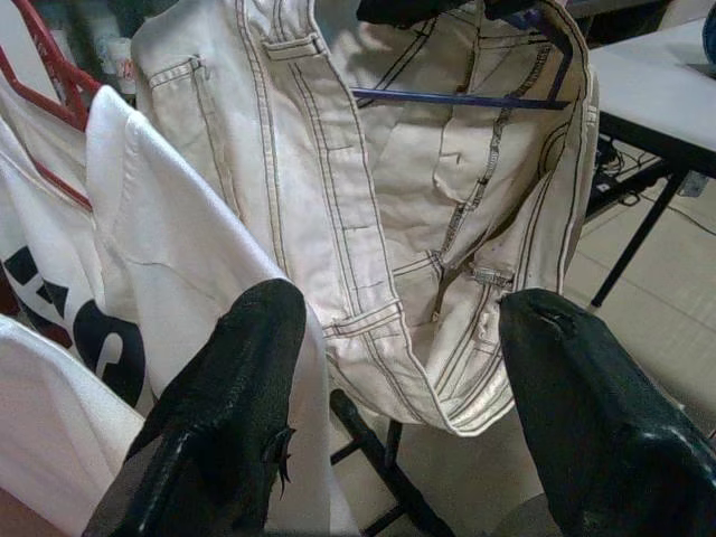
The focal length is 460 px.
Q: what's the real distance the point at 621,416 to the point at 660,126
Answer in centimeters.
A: about 40.6 centimeters
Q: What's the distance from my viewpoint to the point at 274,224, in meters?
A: about 0.273 meters
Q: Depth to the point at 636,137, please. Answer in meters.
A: about 0.389 meters
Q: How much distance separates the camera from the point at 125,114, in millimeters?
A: about 183 millimeters
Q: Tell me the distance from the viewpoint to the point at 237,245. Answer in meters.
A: about 0.173 meters
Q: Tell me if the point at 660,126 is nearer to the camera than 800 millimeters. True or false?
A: true
